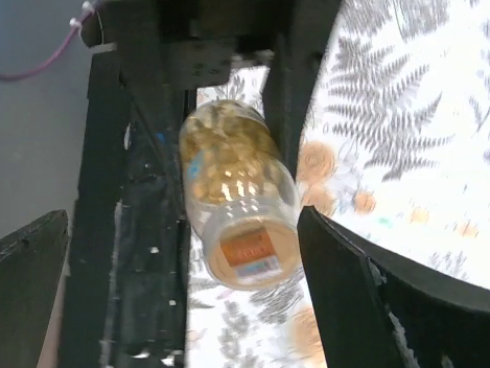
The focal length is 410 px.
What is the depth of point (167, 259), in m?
0.390
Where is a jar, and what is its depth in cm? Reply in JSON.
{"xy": [241, 196], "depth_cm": 16.6}
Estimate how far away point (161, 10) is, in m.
0.188
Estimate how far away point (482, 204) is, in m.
0.322
